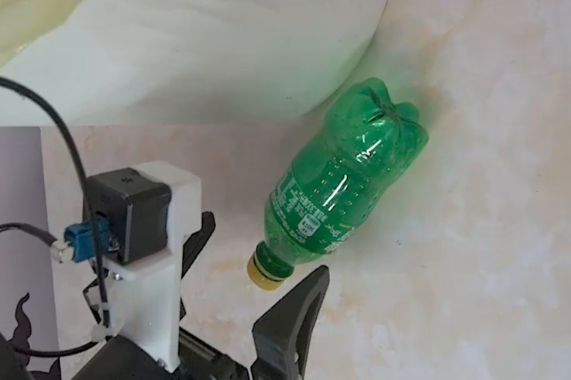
The longest side of the green bottle at 369,138 is approximately 15.8 cm.
The green bottle at 369,138 lies at roughly 30.7 cm from the camera.
The green bottle at 369,138 has a width of 5.7 cm.
